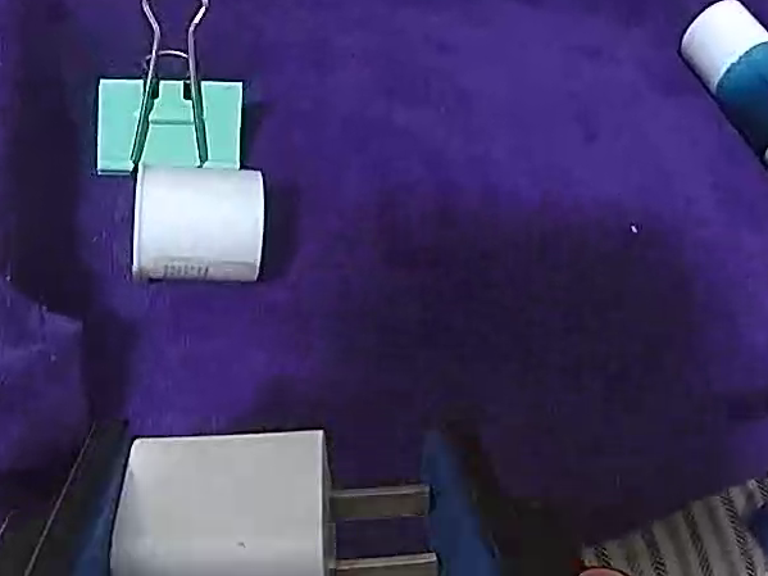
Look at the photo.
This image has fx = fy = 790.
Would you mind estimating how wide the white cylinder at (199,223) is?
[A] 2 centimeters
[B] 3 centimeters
[B] 3 centimeters
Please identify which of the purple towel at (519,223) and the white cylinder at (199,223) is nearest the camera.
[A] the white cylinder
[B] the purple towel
[A] the white cylinder
